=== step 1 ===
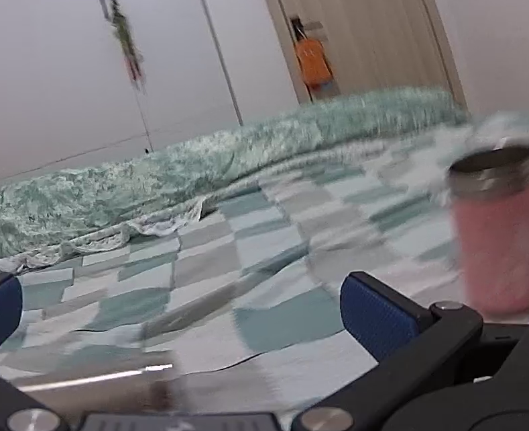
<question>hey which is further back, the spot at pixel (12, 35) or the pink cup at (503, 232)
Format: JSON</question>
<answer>{"answer": "spot at pixel (12, 35)"}</answer>
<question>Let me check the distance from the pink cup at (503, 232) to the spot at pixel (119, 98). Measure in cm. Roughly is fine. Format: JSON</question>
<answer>{"answer_cm": 214}</answer>
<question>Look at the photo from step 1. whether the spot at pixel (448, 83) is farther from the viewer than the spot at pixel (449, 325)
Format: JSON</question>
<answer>{"answer": true}</answer>
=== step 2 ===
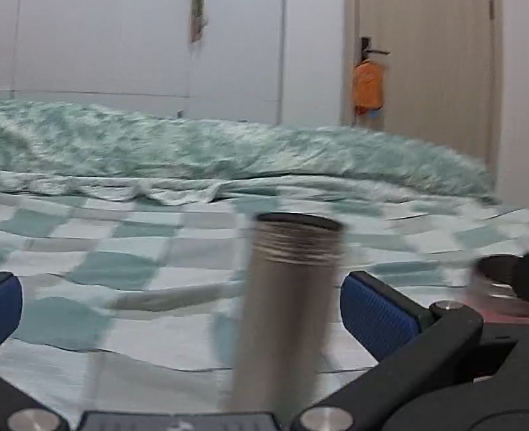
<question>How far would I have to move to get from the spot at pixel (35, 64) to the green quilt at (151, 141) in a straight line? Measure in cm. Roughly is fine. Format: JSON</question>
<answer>{"answer_cm": 131}</answer>
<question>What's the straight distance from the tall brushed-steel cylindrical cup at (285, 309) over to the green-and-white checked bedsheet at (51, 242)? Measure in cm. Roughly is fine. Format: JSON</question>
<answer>{"answer_cm": 51}</answer>
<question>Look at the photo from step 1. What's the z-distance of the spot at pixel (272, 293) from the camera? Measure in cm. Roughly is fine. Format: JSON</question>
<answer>{"answer_cm": 53}</answer>
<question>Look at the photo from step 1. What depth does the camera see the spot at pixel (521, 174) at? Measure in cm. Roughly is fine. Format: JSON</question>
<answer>{"answer_cm": 32}</answer>
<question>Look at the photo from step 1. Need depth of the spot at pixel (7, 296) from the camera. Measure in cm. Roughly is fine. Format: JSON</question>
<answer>{"answer_cm": 12}</answer>
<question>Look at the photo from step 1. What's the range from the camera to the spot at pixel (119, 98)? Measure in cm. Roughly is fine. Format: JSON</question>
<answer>{"answer_cm": 221}</answer>
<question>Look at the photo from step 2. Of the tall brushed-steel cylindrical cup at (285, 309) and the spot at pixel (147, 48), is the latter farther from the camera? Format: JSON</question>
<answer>{"answer": true}</answer>
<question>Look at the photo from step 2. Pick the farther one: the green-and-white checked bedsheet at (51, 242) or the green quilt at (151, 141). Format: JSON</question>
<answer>{"answer": "green quilt"}</answer>
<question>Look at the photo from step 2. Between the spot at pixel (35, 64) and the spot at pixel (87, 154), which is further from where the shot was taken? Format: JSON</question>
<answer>{"answer": "spot at pixel (35, 64)"}</answer>
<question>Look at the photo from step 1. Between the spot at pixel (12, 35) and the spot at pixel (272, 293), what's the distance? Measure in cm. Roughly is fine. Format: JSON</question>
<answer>{"answer_cm": 216}</answer>
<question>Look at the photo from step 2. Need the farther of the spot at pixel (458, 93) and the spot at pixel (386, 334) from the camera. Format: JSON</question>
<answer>{"answer": "spot at pixel (458, 93)"}</answer>
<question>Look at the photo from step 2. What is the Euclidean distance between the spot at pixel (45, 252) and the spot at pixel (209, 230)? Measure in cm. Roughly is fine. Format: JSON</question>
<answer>{"answer_cm": 30}</answer>
